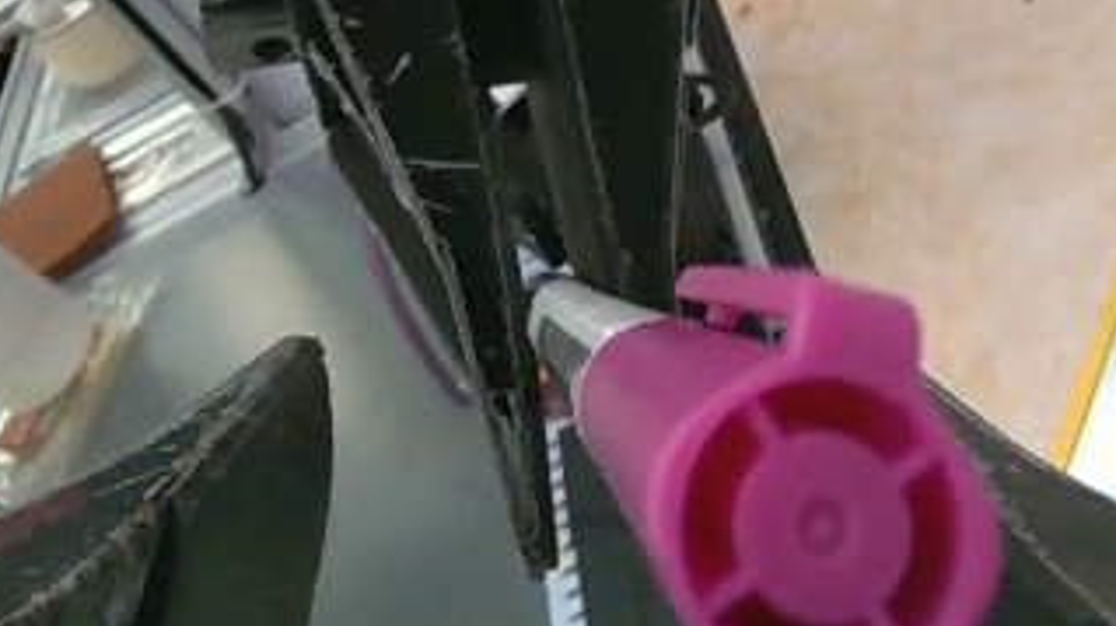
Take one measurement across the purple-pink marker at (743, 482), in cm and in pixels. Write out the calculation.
Real size ≈ 1.1 cm
Edges: (638, 535), (926, 391)
Size in the image = sqrt((926 - 638)^2 + (535 - 391)^2) = 322 px
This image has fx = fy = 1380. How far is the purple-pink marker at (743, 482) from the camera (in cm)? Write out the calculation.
Depth = focal length * real size / size in the image = 1380 * 1.1 / 322 = 4.7 cm
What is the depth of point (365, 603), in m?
0.60
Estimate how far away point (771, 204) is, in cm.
64.8
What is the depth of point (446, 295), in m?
0.17
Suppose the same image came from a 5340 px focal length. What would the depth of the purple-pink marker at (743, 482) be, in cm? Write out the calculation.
Depth = focal length * real size / size in the image = 5340 * 1.1 / 322 = 18.2 cm
